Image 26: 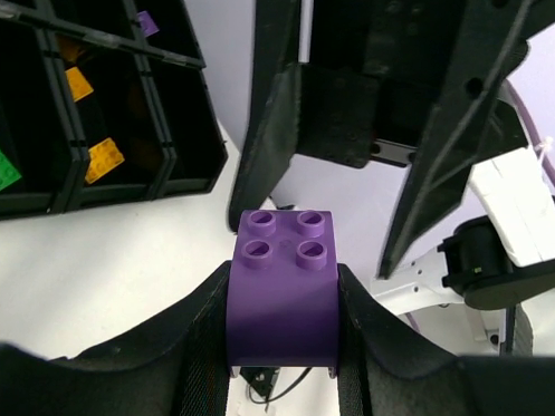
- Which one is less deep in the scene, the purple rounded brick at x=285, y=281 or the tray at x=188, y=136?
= purple rounded brick
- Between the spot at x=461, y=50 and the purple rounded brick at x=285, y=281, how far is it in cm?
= 11.2
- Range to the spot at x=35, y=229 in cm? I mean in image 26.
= 45.1
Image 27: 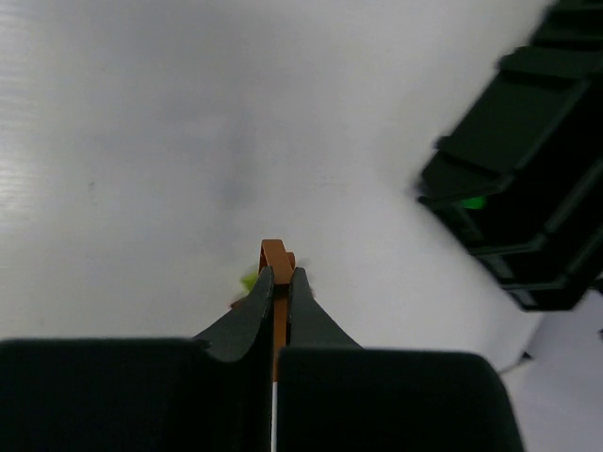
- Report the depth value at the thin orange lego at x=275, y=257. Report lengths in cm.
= 15.0
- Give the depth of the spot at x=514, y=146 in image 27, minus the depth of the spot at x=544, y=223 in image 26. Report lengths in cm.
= -10.1
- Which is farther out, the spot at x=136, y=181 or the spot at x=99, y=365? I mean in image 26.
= spot at x=136, y=181
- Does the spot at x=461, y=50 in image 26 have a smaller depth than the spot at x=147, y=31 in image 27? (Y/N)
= Y
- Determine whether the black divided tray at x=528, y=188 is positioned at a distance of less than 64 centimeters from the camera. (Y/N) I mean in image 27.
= Y
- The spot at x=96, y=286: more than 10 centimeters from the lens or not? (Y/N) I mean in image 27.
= Y
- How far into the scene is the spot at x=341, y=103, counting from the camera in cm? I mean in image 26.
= 20.6
